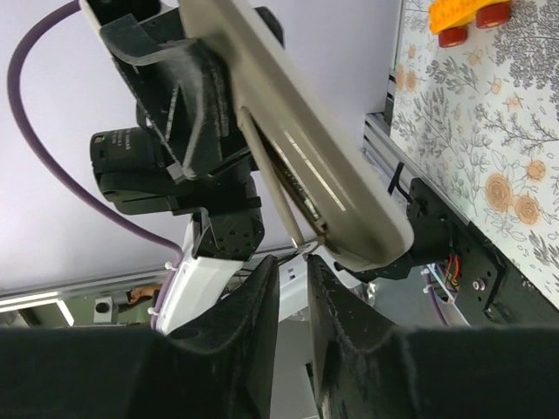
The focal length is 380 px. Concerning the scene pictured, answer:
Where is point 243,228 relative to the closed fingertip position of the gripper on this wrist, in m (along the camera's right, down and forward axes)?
(-0.037, -0.003, 0.190)

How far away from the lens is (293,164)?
13.8cm

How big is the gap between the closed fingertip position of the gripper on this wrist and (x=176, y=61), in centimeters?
9.3

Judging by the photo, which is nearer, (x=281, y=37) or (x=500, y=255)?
(x=281, y=37)

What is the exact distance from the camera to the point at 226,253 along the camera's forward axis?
1.194ft

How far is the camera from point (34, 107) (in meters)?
0.600

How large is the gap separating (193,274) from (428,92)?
1.202 ft

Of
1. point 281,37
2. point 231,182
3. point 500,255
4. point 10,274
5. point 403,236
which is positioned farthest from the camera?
point 10,274

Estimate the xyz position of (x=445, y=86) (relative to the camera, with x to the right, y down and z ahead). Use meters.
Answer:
(0.199, -0.147, 0.444)

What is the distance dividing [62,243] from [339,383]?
81.4 centimetres

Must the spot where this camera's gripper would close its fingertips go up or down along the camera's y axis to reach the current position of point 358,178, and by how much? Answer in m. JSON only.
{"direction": "up", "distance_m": 0.030}

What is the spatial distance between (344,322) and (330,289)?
2.2 cm

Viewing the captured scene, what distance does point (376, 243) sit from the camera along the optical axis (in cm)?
12.4

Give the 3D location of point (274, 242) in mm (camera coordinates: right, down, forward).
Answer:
(-10, 72, 836)

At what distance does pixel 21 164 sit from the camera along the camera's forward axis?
2.131ft

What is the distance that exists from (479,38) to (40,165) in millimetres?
677

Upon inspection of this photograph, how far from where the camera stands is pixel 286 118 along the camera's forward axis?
0.129m

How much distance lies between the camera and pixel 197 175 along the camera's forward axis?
8.01 inches

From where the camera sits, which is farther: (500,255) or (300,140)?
(500,255)

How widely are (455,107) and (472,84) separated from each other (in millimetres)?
39

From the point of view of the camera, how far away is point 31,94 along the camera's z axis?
588mm

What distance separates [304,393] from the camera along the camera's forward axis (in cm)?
220.4

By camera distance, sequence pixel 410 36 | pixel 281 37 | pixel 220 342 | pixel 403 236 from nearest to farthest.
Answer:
pixel 220 342 < pixel 403 236 < pixel 281 37 < pixel 410 36

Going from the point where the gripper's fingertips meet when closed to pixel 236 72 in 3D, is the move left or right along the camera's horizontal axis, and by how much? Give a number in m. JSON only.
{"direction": "left", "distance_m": 0.021}

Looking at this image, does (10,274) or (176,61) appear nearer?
(176,61)

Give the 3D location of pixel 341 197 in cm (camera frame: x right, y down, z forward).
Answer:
(2.1, -0.4, 12.6)
